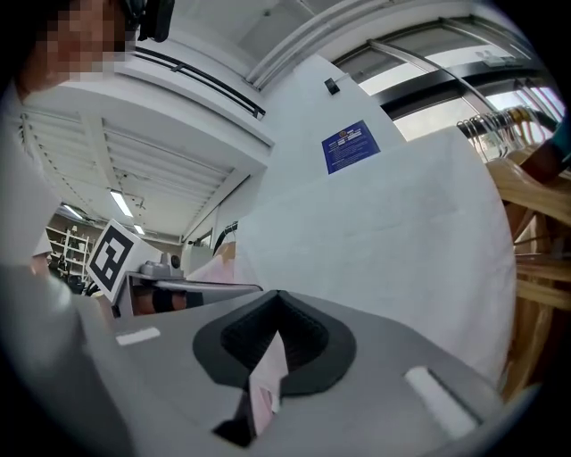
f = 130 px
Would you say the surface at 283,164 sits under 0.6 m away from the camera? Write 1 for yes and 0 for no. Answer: 0
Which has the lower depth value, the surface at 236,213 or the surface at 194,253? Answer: the surface at 194,253
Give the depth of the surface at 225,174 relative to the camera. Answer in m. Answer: 1.74 m
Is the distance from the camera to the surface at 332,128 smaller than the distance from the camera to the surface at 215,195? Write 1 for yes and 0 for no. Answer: 1
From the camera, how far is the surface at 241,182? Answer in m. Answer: 1.64 m
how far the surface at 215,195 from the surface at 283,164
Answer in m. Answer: 1.56 m
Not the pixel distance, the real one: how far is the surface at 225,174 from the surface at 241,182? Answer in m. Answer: 0.34 m
